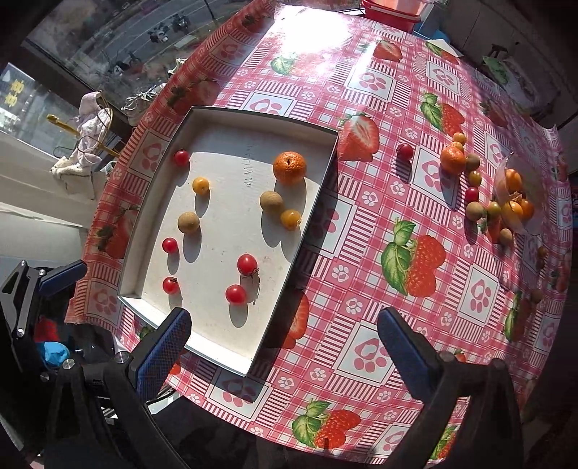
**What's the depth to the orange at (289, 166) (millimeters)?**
223 mm

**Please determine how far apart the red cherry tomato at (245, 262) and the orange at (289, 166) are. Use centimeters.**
11.1 cm

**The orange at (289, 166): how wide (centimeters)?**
3.6 cm

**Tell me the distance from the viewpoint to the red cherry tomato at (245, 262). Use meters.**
0.233 m

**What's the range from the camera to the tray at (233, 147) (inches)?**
10.5 in

